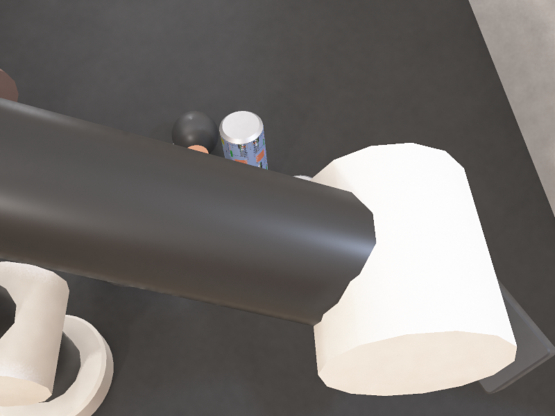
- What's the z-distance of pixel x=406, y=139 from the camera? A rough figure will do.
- 0.83 m
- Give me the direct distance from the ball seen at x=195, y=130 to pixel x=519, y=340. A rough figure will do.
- 0.51 m
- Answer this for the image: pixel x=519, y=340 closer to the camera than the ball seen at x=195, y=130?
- yes
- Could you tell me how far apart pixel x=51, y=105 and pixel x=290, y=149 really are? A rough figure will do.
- 0.39 m
